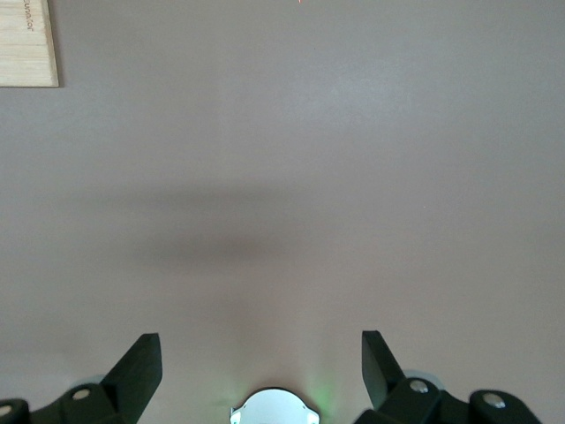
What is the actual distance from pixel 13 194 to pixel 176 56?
408 mm

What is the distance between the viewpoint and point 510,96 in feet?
1.89

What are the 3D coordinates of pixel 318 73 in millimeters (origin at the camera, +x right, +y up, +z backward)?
(57, 237, -578)

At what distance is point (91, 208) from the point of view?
2.115 feet

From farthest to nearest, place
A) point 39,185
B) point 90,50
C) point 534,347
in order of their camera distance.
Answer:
point 534,347 → point 39,185 → point 90,50

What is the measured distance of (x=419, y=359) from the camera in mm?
694

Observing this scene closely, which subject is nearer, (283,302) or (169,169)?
(169,169)

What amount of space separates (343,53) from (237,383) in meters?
0.68

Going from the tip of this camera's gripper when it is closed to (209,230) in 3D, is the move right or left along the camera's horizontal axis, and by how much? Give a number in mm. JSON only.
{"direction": "left", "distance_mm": 131}

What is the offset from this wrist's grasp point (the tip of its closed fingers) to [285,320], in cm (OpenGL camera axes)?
(1.2, -15.5, -52.1)

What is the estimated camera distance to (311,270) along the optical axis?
659 millimetres

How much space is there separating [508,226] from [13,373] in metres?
1.06

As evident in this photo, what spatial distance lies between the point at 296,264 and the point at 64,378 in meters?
0.57

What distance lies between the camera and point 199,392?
732 millimetres

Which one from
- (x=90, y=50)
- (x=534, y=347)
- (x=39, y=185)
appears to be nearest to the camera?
(x=90, y=50)

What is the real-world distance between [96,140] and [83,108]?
0.06 metres

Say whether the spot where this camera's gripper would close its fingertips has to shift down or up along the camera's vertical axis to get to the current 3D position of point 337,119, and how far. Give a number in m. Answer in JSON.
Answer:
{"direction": "up", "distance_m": 0.223}

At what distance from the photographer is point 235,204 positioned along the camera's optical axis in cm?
63.4

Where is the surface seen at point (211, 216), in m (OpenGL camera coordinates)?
(-0.137, -0.006, -0.641)

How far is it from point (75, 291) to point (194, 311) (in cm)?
24.6

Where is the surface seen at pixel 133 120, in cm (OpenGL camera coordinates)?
(-26.9, 16.5, -60.6)

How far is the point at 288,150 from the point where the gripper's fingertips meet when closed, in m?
0.48

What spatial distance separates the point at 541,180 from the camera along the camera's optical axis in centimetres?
60.4

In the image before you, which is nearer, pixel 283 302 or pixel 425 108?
pixel 425 108

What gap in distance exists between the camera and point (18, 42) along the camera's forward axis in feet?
1.89

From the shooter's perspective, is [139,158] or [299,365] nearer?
[139,158]

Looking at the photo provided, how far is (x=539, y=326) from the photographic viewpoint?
668 millimetres
